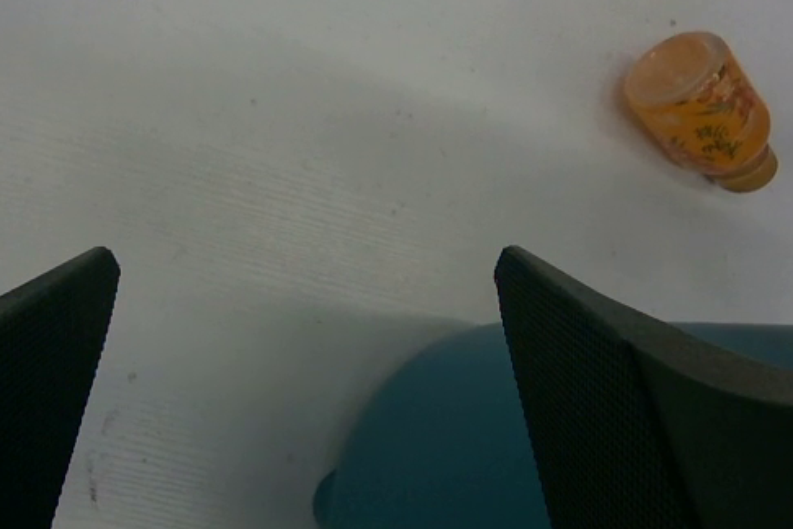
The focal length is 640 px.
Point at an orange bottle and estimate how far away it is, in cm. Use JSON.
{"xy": [687, 90], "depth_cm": 38.1}
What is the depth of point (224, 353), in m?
0.325
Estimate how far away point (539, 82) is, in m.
0.415
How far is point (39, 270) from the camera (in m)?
0.300
